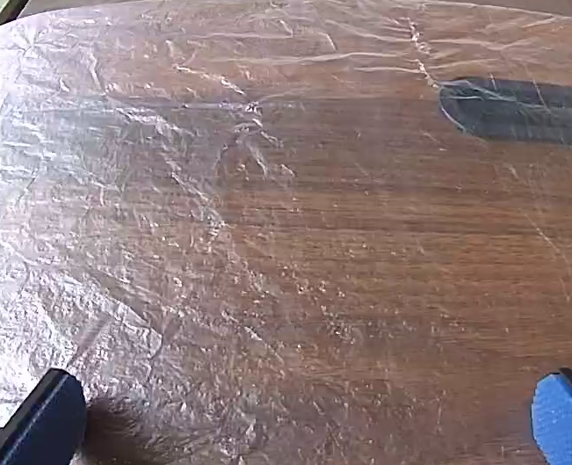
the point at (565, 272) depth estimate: 0.125 metres
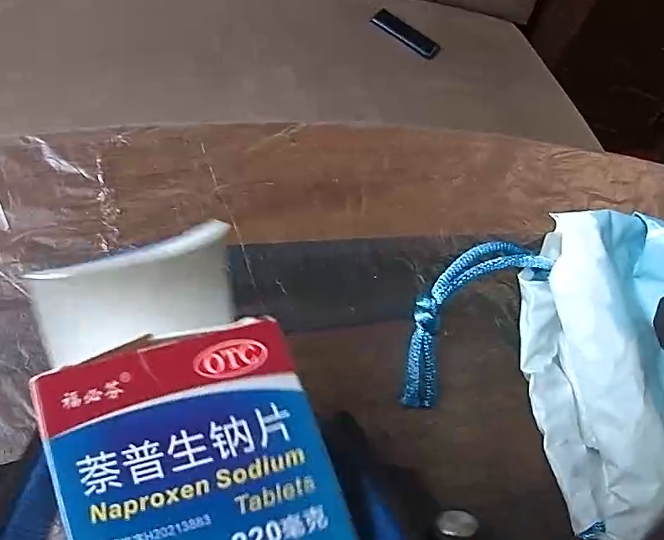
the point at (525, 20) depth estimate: 1.367 metres
